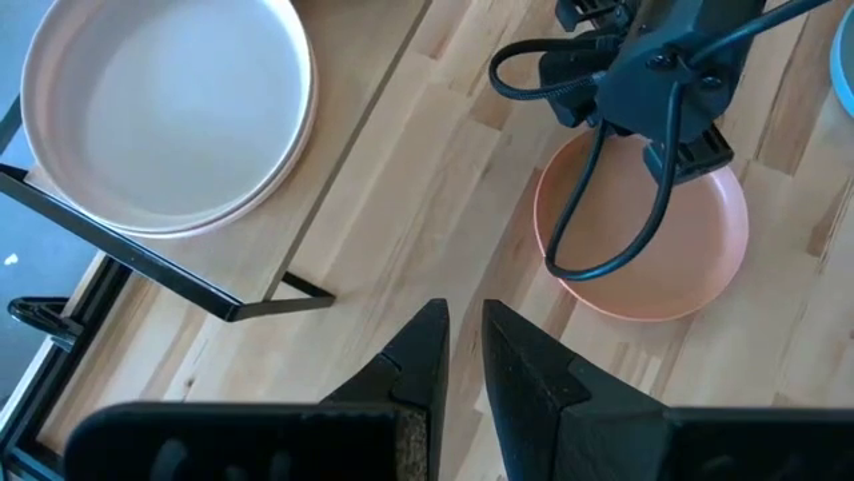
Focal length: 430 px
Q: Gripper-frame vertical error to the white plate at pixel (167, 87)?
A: 5.6 centimetres up.
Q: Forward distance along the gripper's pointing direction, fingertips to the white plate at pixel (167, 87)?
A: Approx. 21.8 centimetres.
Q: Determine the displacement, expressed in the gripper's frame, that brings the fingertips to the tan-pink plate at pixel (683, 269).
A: 22.2 centimetres to the right; 10.1 centimetres down; 26.8 centimetres forward.
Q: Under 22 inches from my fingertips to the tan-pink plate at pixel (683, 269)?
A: Yes.
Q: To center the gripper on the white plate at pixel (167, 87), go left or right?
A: Left.
